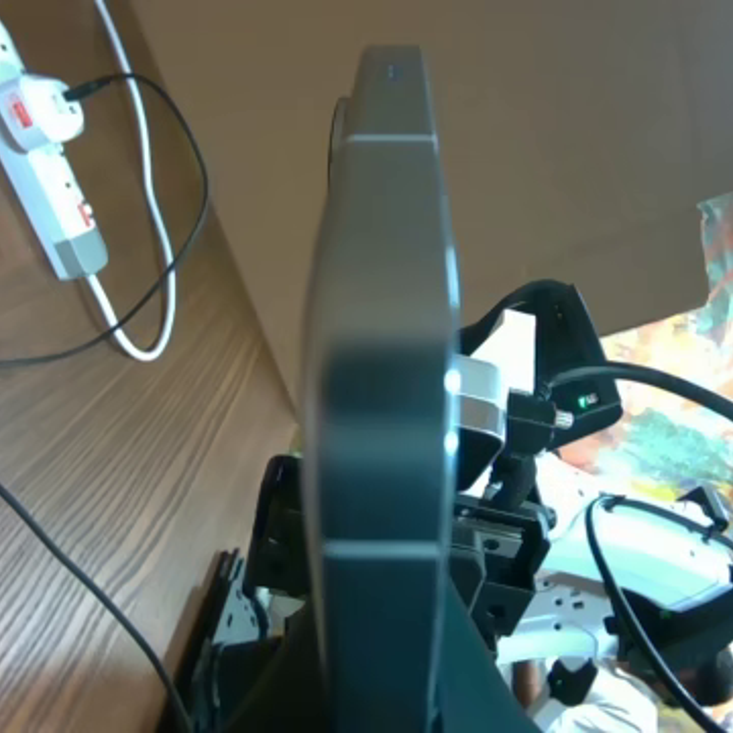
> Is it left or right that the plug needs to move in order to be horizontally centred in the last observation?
right
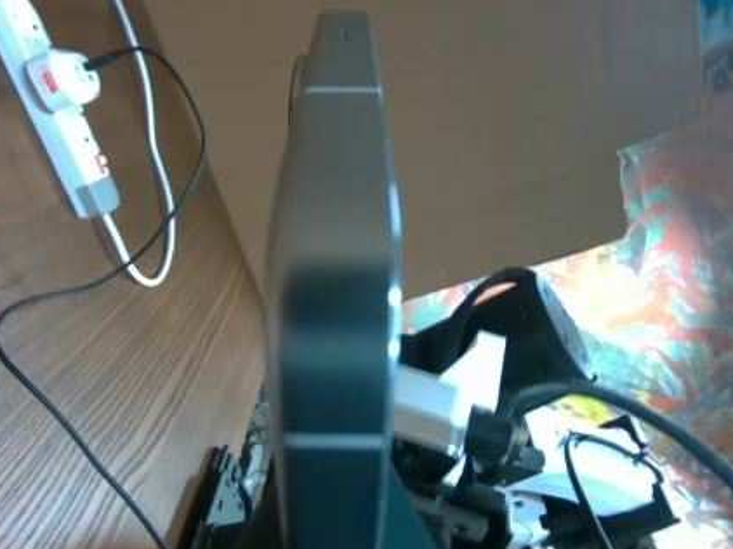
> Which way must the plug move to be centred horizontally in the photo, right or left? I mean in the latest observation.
right
